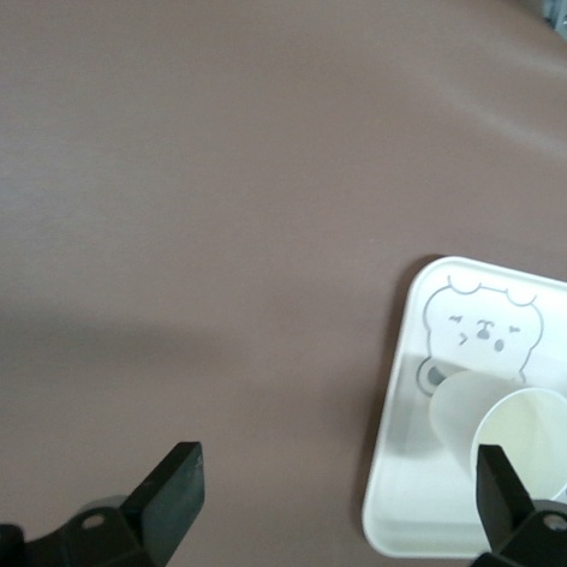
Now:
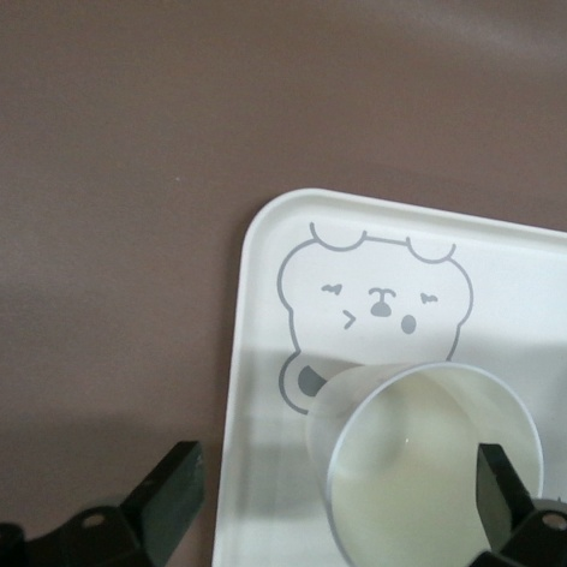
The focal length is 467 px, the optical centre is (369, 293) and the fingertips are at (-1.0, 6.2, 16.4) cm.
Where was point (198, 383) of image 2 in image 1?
[369, 372]
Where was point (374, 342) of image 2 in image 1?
[476, 355]
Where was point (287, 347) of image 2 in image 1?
[424, 353]
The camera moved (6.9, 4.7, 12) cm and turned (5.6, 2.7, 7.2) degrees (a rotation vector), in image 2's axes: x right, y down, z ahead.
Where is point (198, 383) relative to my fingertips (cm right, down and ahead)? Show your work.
Same point in image 1: (369, 372)
Lens distortion: small
Corrected for the turn = (369, 372) rotated by (-5.6, -2.7, -7.2) degrees = (360, 421)
Shift in x = 360 - 198 = 162 px
Pixels from centre = 360 - 369 = -9 px
Depth = (focal length × move right - pixels from centre × move ahead) / shift = (467 × 6.9 - (-9) × 12) / 162 = (3222.3 - (-108)) / 162 = 3330.3 / 162 = 20.6 cm
Right of the camera = (x - centre x) × depth / focal length = (198 - 369) × 20.6 / 467 = -7.5 cm
Down from the camera = (y - centre y) × depth / focal length = (383 - 293) × 20.6 / 467 = 4.0 cm
From the fingertips = (right, down, depth) - fingertips = (-7.5, 4.0, 20.6) - (-1.0, 6.2, 16.4) = (-6.5, -2.2, 4.2) cm
Between the fingers? no
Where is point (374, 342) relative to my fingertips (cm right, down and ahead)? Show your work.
Same point in image 1: (476, 355)
Lens distortion: small
Corrected for the turn = (476, 355) rotated by (-5.6, -2.7, -7.2) degrees = (464, 388)
Shift in x = 464 - 374 = 90 px
Pixels from centre = 464 - 369 = 95 px
Depth = (focal length × move right - pixels from centre × move ahead) / shift = (467 × 6.9 - 95 × 12) / 90 = (3222.3 - 1140) / 90 = 2082.3 / 90 = 23.1 cm
Right of the camera = (x - centre x) × depth / focal length = (374 - 369) × 23.1 / 467 = 0.2 cm
Down from the camera = (y - centre y) × depth / focal length = (342 - 293) × 23.1 / 467 = 2.4 cm
From the fingertips = (right, down, depth) - fingertips = (0.2, 2.4, 23.1) - (-1.0, 6.2, 16.4) = (1.2, -3.8, 6.7) cm
Between the fingers? no
